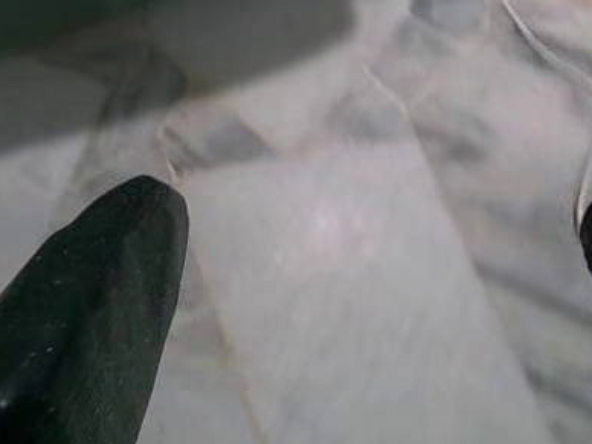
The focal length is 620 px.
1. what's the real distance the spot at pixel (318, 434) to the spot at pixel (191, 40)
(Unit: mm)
approx. 498 millimetres
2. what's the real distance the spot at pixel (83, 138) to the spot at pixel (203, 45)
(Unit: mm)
approx. 188 millimetres
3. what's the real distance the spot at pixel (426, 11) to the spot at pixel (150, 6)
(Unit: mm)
approx. 366 millimetres
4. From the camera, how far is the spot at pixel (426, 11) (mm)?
approx. 784 millimetres
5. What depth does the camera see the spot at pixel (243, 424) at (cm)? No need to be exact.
approx. 68 centimetres
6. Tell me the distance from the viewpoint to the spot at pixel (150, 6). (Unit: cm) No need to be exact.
approx. 80 centimetres
